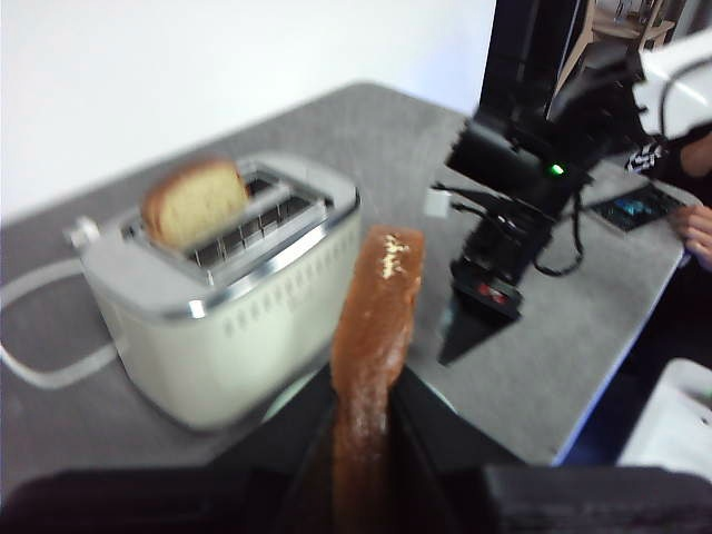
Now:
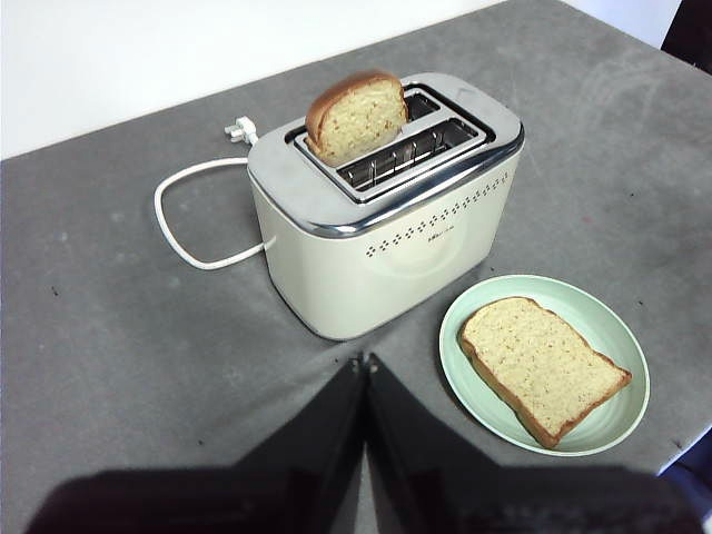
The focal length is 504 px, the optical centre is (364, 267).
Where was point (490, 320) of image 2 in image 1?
hidden
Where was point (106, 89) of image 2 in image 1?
out of view
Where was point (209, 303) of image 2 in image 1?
[62, 423]
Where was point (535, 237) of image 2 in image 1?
hidden
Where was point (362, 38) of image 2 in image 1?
[204, 132]
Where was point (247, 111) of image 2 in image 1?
[89, 214]
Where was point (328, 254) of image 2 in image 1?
[185, 339]
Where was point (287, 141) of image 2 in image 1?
[123, 233]
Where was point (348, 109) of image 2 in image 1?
[185, 194]
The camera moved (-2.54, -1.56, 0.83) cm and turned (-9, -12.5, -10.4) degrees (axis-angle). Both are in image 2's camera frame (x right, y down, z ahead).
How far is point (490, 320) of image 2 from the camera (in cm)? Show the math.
Same point in image 1: hidden, so can't triangulate
Estimated depth ≈ 52.1 cm
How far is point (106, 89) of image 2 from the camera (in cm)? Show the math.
Same point in image 1: out of view, so can't triangulate
Estimated depth ≈ 73.2 cm
